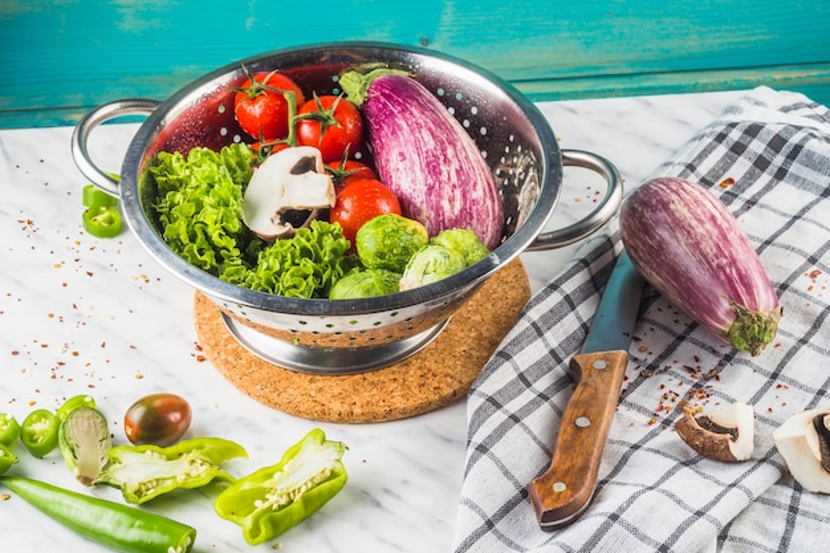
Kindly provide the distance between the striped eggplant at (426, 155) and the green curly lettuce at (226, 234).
approximately 13.6 cm
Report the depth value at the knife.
approximately 83.0 cm
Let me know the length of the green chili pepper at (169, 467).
approximately 8.0 cm
